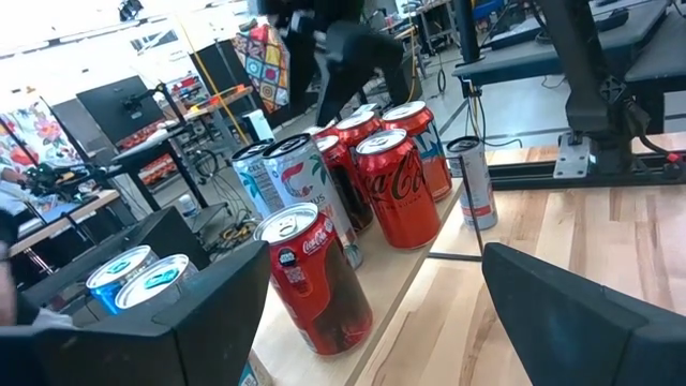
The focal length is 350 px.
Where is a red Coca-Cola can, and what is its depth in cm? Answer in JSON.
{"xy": [389, 164], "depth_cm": 34.8}
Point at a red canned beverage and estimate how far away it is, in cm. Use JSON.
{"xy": [315, 283], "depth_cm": 25.8}
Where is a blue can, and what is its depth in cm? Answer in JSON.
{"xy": [105, 282], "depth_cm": 26.6}
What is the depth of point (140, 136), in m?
3.041
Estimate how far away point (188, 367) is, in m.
0.062
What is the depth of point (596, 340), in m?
0.064
